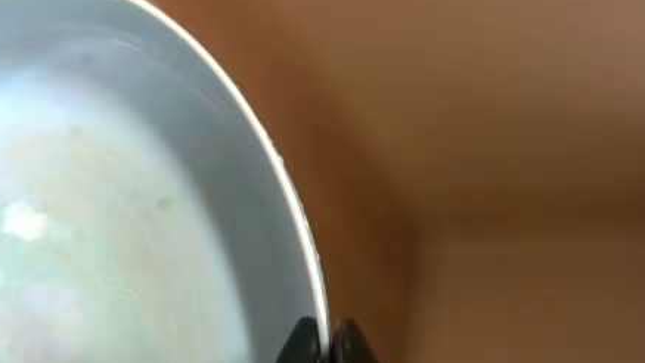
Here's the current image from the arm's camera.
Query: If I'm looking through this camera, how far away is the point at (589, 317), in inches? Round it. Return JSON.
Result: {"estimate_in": 27}
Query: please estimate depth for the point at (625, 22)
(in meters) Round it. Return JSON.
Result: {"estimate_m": 0.47}
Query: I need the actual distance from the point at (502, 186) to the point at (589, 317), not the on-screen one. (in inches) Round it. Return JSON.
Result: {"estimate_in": 9}
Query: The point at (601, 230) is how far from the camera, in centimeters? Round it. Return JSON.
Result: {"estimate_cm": 73}
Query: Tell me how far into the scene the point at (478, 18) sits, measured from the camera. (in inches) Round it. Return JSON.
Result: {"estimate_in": 20}
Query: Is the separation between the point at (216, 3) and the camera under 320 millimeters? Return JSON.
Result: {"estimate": false}
